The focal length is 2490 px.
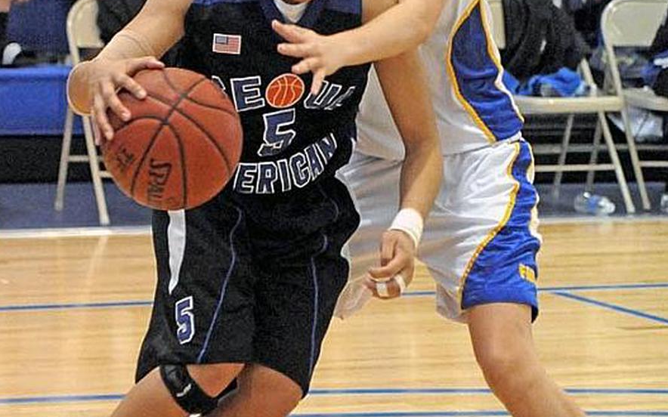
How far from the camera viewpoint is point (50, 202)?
538 inches

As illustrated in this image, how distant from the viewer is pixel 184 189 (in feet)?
14.0

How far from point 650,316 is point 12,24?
6.17 meters

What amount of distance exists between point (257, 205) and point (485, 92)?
0.85 meters

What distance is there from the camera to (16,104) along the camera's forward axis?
13385 mm

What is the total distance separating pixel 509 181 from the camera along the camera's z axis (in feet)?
18.0

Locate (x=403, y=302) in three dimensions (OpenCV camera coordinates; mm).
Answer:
(261, 356, 9408)

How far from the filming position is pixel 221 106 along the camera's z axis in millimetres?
4305

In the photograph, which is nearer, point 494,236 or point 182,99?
point 182,99

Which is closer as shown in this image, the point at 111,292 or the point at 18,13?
the point at 111,292

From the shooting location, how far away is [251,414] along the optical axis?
15.8 feet

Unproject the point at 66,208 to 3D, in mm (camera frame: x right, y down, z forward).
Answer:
(-1429, 2, 13316)

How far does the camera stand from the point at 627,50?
1479 centimetres

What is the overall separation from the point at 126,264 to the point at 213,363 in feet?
19.6

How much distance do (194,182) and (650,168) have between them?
458 inches

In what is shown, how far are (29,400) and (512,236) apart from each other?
1.95 m

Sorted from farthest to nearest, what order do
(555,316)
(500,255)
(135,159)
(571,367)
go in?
(555,316) > (571,367) > (500,255) > (135,159)

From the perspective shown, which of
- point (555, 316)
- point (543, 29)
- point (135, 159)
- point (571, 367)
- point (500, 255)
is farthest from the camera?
point (543, 29)

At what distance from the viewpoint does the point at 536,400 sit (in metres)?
5.02

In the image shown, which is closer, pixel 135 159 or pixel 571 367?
pixel 135 159

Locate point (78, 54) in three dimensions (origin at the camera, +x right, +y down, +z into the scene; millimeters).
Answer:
(-1310, -794, 12783)

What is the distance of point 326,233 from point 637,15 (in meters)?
9.15

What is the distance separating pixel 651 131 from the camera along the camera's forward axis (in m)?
15.0
